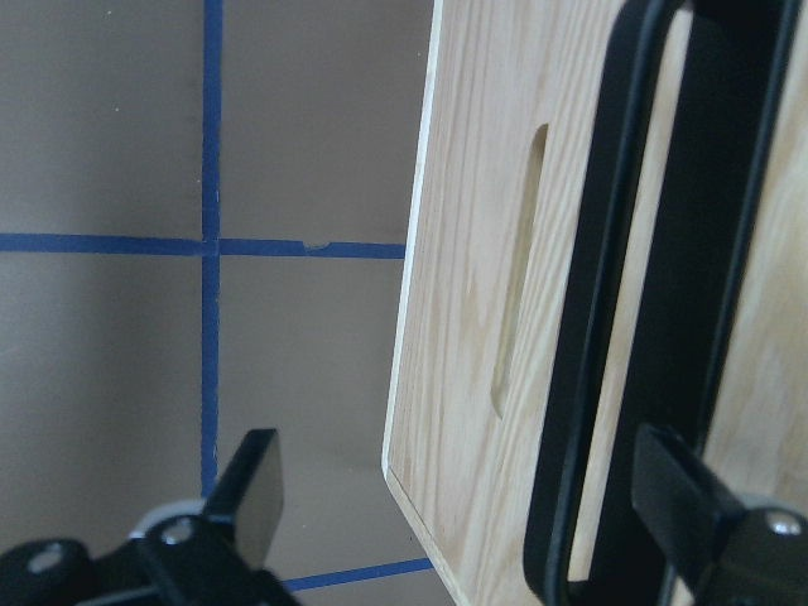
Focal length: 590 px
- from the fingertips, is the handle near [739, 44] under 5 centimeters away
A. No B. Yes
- A
